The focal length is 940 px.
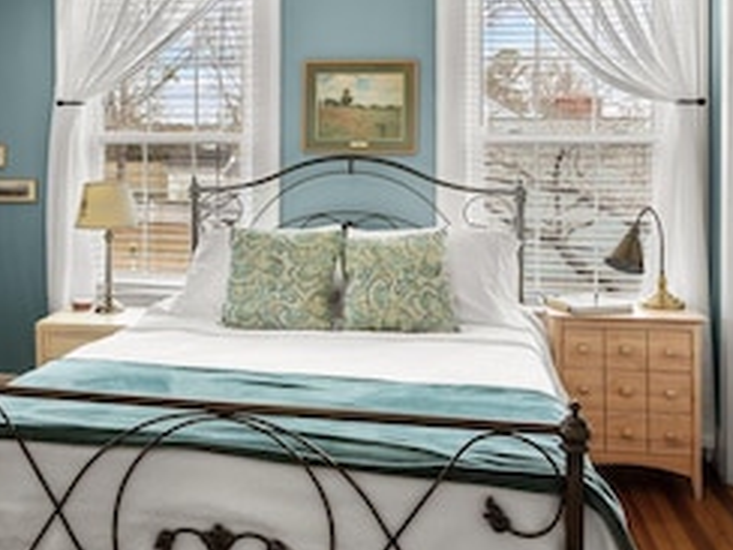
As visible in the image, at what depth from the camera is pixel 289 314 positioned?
12.3 feet

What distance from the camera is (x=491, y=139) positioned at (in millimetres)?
4607

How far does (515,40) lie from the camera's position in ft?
14.9

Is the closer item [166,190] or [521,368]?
[521,368]

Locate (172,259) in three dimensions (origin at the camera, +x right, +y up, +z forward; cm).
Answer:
(-102, 9, 486)

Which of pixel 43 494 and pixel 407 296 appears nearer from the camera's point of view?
pixel 43 494

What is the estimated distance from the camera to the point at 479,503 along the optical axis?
7.54 feet

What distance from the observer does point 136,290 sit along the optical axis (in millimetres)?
4880

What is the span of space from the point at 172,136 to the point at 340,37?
1.02 metres

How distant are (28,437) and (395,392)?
1030 mm

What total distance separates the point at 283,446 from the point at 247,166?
2586 millimetres

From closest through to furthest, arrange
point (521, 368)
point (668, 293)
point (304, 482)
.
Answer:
point (304, 482) < point (521, 368) < point (668, 293)

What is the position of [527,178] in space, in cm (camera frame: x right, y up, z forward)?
(76, 48, 463)

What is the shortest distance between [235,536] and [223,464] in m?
0.17

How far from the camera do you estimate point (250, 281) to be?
3.81 m

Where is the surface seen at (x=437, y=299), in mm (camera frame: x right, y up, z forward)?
(261, -79, 3738)

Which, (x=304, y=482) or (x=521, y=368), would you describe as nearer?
(x=304, y=482)

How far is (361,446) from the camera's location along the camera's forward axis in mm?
2384

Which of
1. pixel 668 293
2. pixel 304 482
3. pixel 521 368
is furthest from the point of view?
pixel 668 293

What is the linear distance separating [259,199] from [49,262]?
3.79ft

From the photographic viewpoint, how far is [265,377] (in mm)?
2937

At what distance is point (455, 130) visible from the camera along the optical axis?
15.0 ft

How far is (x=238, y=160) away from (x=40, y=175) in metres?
1.09
